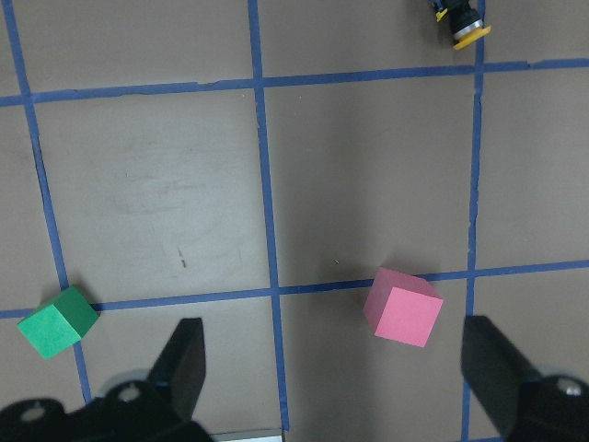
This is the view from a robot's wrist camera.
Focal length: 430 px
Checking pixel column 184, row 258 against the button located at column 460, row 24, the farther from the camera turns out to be pixel column 184, row 258.
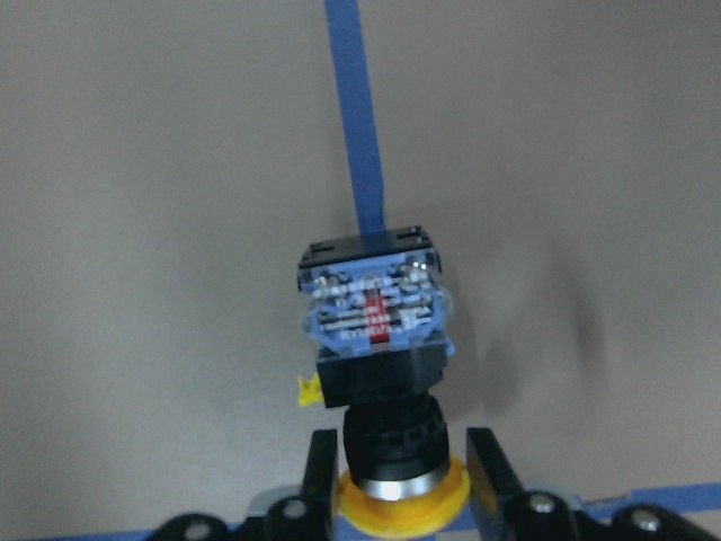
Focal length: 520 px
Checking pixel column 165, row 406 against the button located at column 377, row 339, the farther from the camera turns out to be pixel column 165, row 406.
